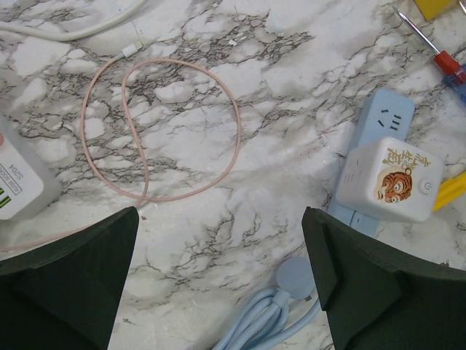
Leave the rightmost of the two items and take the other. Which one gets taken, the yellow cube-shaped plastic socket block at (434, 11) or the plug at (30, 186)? the plug
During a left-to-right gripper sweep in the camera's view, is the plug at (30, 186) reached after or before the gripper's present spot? before
